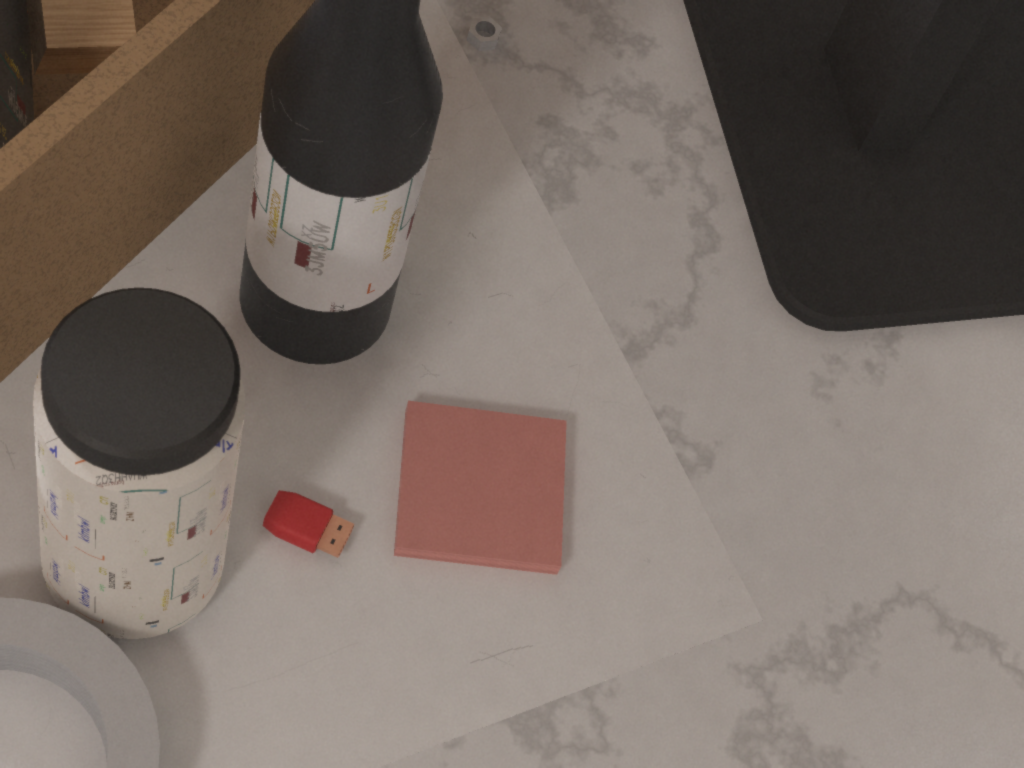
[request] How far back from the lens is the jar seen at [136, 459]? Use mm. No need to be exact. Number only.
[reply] 604
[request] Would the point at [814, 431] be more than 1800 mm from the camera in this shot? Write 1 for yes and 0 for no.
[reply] 0
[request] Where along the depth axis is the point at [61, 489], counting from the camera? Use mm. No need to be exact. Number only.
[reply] 634
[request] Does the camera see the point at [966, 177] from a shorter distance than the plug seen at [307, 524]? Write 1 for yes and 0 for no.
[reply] 0
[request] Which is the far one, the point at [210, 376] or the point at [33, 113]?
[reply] point at [33, 113]
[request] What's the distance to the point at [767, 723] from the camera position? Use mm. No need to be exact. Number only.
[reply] 753
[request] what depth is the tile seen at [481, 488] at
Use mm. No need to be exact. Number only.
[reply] 769
